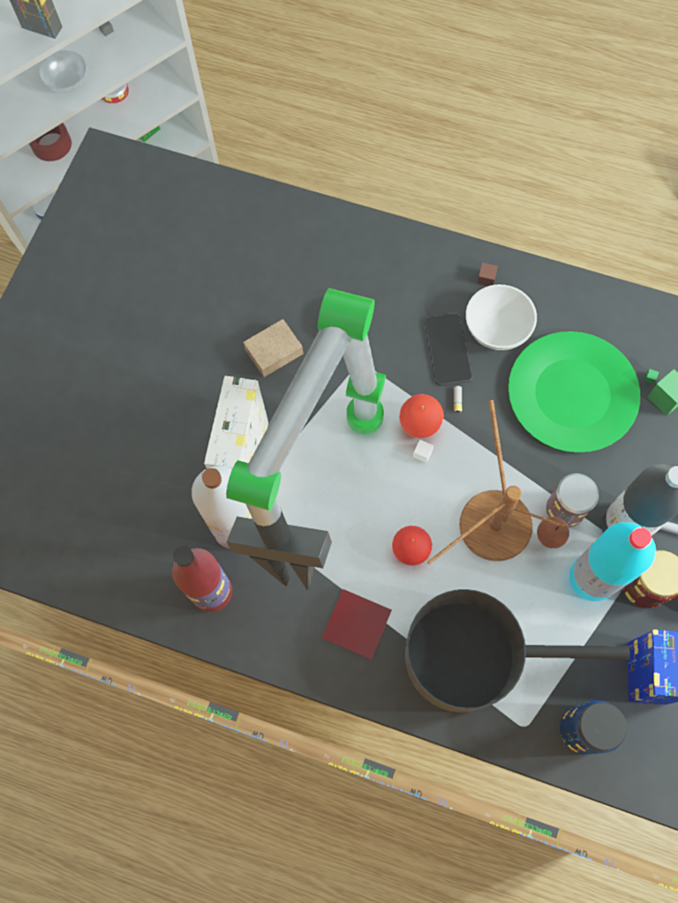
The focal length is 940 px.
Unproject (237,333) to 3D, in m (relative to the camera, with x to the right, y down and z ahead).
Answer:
(-0.204, -0.238, 1.896)

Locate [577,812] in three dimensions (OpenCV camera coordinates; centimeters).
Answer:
(61.8, 93.5, 242.5)

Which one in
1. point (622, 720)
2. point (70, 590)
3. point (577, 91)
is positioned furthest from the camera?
point (577, 91)

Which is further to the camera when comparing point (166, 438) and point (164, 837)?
point (164, 837)

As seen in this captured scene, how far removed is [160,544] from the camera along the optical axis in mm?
1756

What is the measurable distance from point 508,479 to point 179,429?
642mm

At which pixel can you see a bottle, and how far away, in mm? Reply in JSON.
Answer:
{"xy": [613, 562], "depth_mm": 1481}

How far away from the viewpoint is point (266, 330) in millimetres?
1858

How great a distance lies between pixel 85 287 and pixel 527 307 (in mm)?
903

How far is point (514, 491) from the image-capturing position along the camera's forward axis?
5.074ft

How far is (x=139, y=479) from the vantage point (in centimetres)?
179.9

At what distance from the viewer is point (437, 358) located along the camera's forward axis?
6.104 feet

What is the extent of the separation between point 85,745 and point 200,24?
242.4 centimetres

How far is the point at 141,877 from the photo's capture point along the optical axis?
2.394m

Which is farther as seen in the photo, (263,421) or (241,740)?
(241,740)

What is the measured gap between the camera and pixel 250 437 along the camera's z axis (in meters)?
1.655

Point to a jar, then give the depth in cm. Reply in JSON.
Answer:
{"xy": [655, 582], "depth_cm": 160.2}

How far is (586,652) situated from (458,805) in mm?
573

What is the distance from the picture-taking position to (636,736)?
64.09 inches
